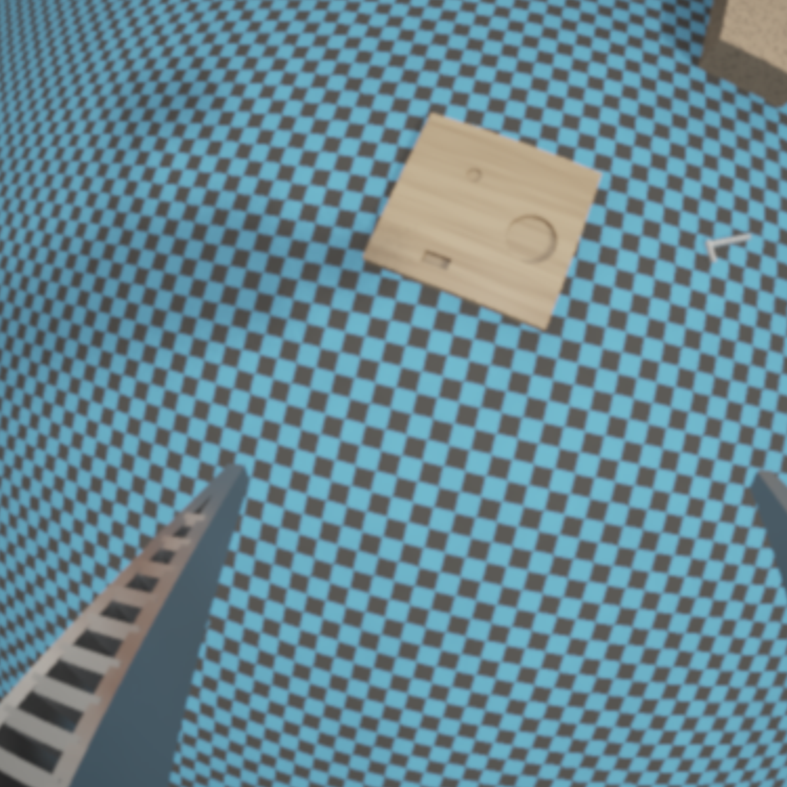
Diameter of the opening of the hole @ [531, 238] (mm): 27
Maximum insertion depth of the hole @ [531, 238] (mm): 5
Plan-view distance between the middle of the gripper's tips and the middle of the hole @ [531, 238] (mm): 106
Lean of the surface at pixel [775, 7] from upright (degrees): 79
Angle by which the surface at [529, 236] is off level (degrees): 0
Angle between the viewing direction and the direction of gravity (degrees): 8
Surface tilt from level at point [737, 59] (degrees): 80
